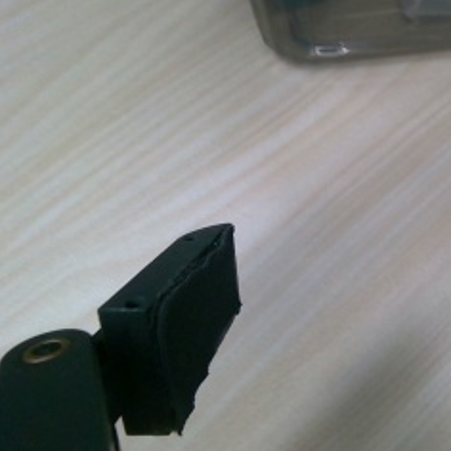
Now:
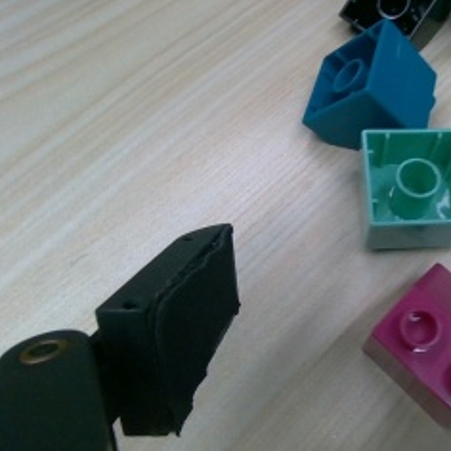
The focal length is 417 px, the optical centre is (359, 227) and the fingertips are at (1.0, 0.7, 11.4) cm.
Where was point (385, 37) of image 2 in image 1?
out of view
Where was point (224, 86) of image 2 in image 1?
[400, 215]
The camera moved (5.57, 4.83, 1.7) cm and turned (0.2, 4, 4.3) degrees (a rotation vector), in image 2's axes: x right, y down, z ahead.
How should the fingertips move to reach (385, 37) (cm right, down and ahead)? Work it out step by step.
Match in image 1: out of view, so can't triangulate
Depth by eye ≈ 13.1 cm
Right of the camera = (x − centre x) × depth / focal length = (385 − 359) × 13.1 / 417 = 0.8 cm
Down from the camera = (y − centre y) × depth / focal length = (37 − 227) × 13.1 / 417 = -6.0 cm
Offset = (right, down, depth) − fingertips = (0.8, -6.0, 13.1) − (1.0, 0.7, 11.4) = (-0.2, -6.7, 1.7) cm
Between the fingers? no
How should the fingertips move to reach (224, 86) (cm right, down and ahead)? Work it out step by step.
Match in image 1: (400, 215)
Lens distortion: small
Without the rotation = (400, 215) rotated by (-0.2, -4, -4.3) degrees = (370, 215)
Shift in x = 370 − 224 = 146 px
Pixels from centre = 370 − 359 = 11 px
Depth = (focal length × move right − pixels from centre × move ahead) / shift = (417 × 5.57 − 11 × 1.7) / 146 = (2322.69 − 18.7) / 146 = 2303.99 / 146 = 15.8 cm
Right of the camera = (x − centre x) × depth / focal length = (224 − 359) × 15.8 / 417 = -5.1 cm
Down from the camera = (y − centre y) × depth / focal length = (86 − 227) × 15.8 / 417 = -5.3 cm
Offset = (right, down, depth) − fingertips = (-5.1, -5.3, 15.8) − (1.0, 0.7, 11.4) = (-6.1, -6.0, 4.4) cm
Between the fingers? no
